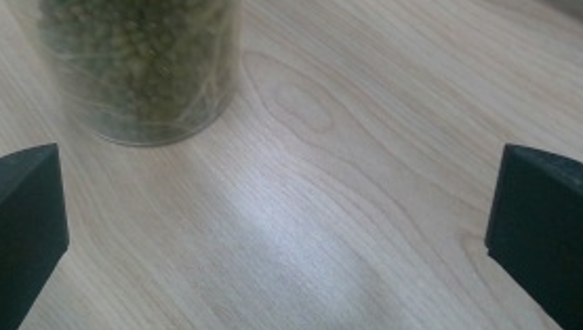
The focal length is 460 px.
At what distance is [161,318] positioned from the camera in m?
0.142

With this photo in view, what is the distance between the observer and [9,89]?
0.574 ft

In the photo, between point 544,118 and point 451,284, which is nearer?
point 451,284

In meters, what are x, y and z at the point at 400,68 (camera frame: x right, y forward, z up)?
(0.044, 0.192, 0.040)

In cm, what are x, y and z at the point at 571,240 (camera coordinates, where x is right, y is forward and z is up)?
(4.5, 8.1, -1.2)

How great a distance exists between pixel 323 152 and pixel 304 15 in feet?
0.220

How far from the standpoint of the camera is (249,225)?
15.7 cm

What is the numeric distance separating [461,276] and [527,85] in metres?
0.087

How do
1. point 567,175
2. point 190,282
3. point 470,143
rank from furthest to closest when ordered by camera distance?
point 470,143 → point 190,282 → point 567,175

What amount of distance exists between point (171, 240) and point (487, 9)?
0.169 meters

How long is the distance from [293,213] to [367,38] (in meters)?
0.085

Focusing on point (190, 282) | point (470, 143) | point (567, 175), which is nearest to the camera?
point (567, 175)

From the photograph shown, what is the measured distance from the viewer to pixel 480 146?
18.0 cm

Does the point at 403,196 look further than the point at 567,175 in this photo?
Yes

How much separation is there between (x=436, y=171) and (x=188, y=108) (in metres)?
0.092

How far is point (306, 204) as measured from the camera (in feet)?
0.534

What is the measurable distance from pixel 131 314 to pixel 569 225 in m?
0.119

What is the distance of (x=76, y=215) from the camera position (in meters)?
0.153

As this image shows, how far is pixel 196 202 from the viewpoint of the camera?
0.159 m

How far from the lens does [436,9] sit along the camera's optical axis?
0.681 ft

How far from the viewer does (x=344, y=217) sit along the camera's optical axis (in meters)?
0.162

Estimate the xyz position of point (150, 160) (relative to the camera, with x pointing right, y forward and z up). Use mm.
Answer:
(-52, 164, 1)
